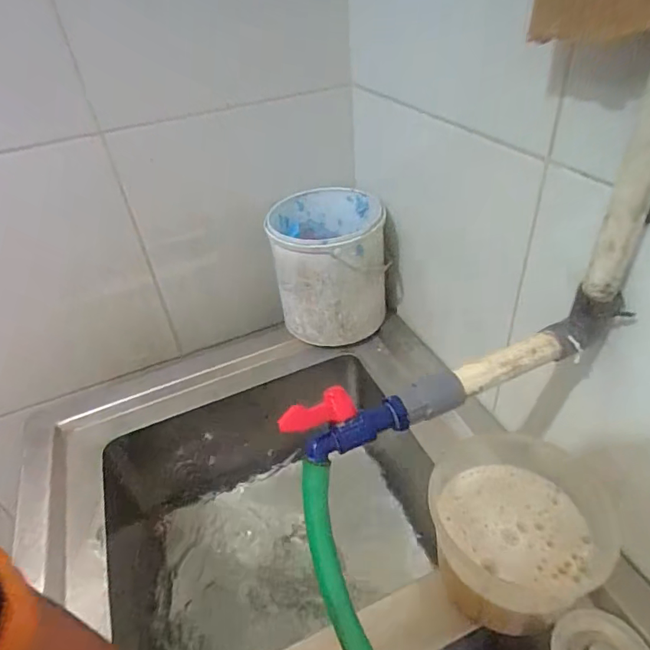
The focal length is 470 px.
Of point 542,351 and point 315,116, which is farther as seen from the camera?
point 315,116

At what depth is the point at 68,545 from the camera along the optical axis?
0.542 m

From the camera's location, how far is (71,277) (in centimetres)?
76.2

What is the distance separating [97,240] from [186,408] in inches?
11.62

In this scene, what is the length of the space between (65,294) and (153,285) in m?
0.145

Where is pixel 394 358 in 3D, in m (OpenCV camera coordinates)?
(0.108, 0.052, 0.735)

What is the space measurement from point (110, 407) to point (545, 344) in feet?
1.983

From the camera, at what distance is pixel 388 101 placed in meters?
0.636

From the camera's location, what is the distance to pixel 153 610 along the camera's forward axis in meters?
0.609

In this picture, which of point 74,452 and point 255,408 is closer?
point 74,452

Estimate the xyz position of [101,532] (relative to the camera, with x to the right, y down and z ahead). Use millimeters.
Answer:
(-266, 248, 562)

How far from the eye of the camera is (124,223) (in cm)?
70.6

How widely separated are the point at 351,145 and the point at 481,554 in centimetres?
66.4

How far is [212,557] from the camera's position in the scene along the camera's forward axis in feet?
2.163

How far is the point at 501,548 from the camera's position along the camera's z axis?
43.2 cm

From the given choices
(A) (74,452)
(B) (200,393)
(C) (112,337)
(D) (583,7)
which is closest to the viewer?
(D) (583,7)

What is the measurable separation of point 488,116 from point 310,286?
1.330ft

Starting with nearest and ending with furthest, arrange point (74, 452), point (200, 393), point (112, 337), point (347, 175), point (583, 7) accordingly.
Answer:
point (583, 7), point (74, 452), point (200, 393), point (112, 337), point (347, 175)

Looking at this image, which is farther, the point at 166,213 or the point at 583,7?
the point at 166,213

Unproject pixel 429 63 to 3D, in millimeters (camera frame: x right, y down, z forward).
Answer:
(113, -284, 512)

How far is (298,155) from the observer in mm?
890

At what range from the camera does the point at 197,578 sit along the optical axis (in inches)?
25.13

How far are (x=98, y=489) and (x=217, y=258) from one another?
371mm
